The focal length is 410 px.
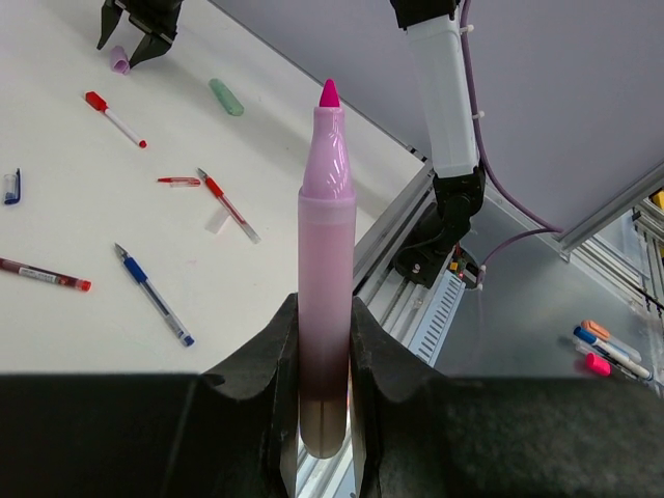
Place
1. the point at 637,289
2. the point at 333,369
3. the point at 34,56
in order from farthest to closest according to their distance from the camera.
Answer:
the point at 637,289, the point at 34,56, the point at 333,369

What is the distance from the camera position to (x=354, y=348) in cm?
10.2

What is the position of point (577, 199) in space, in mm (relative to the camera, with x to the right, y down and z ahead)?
(487, -106, 801)

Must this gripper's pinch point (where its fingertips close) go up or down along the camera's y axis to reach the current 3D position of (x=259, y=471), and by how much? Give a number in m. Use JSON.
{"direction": "down", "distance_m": 0.016}

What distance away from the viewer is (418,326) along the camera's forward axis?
0.538 metres

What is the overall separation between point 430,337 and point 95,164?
46.9 centimetres

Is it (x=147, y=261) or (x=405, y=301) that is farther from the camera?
(x=405, y=301)

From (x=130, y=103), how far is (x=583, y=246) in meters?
0.924

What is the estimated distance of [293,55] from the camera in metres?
0.930

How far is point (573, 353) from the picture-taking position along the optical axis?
0.644 m

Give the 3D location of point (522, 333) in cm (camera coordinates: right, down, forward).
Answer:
(29.1, 12.5, 62.0)

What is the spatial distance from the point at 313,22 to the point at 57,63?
519mm

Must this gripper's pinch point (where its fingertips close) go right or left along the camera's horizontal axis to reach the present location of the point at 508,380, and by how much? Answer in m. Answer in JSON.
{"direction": "right", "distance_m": 0.017}

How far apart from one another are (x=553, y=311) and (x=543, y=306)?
22 millimetres

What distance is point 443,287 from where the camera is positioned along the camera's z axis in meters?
0.607

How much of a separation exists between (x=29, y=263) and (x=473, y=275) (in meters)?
0.587

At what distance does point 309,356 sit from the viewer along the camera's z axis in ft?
0.353

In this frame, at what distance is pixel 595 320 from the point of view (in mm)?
730

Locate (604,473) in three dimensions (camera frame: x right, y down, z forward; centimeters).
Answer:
(2.0, 1.7, 3.0)

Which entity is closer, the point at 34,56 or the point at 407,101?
the point at 34,56

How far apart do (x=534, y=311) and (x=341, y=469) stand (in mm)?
445

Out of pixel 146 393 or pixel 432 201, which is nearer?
pixel 146 393

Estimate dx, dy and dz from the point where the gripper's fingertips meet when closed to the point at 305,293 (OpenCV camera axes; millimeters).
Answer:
(-5, -9, -44)

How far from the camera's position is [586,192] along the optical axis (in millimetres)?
785

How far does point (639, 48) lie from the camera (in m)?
0.638

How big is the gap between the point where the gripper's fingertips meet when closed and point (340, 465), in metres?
0.303

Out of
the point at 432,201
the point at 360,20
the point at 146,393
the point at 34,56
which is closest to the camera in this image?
the point at 146,393
